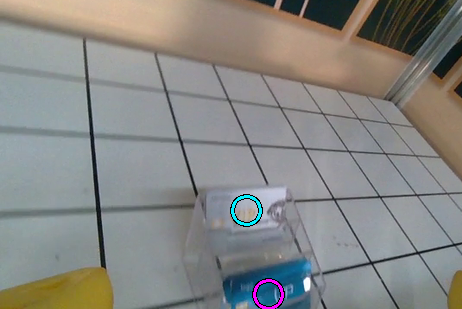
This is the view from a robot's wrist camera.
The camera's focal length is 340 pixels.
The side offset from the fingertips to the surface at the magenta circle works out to 0.8 cm to the left.
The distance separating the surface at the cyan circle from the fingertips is 22.2 cm.
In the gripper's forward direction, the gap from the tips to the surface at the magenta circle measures 14.0 cm.
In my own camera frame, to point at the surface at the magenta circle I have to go down.
